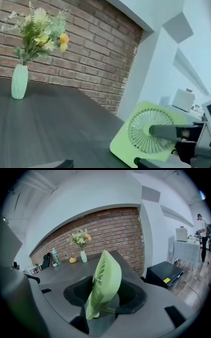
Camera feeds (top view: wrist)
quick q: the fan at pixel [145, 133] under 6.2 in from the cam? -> No.
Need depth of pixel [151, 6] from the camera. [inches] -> The camera is 37.6 in from pixel [151, 6].
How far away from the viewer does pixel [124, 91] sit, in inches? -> The depth is 48.2 in.
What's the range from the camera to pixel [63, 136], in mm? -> Somewhere near 291 mm.
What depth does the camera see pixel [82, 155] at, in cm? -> Somewhere near 24.2 cm.
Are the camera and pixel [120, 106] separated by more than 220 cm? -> No.
